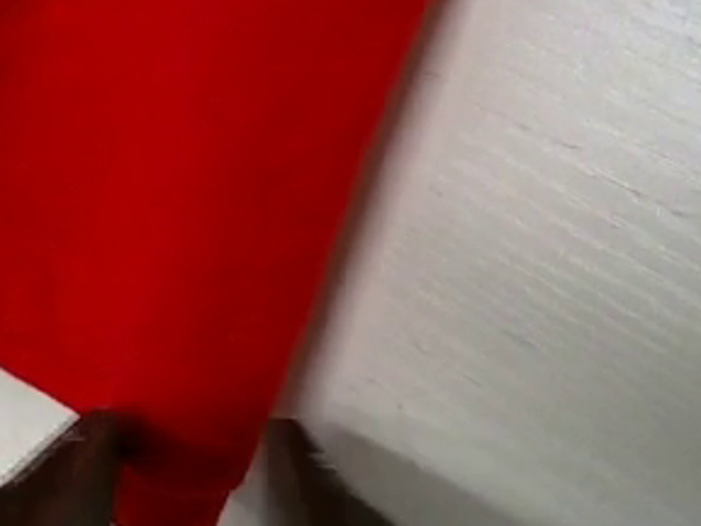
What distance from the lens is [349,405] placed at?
15.6 centimetres

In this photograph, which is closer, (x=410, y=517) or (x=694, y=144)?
(x=694, y=144)

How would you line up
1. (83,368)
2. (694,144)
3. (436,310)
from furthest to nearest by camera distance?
(83,368) → (436,310) → (694,144)

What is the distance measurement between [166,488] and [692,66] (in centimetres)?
10.6

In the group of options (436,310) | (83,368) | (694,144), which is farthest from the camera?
(83,368)

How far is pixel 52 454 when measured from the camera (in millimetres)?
119

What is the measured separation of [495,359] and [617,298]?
0.02 metres

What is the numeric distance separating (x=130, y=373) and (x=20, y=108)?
58 millimetres

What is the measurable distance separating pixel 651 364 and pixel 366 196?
0.05 meters

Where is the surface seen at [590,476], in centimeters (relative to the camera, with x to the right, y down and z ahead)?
(3.3, 3.0, 13.7)

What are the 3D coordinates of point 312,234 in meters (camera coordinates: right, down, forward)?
(-0.006, -0.004, 0.153)

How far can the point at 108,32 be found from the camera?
0.554 feet

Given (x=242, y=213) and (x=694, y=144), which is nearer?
(x=694, y=144)

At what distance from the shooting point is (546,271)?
0.449ft

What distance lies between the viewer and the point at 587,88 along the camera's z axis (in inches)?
5.16

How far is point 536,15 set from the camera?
0.437 feet

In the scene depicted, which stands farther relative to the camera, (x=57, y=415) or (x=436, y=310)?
(x=57, y=415)

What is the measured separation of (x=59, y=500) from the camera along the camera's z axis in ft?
0.33

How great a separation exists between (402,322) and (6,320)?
0.297 feet

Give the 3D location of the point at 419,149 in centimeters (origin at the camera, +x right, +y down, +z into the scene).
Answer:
(1.0, -1.6, 14.4)

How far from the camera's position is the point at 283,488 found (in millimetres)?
117

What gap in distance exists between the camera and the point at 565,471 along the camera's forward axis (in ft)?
0.46
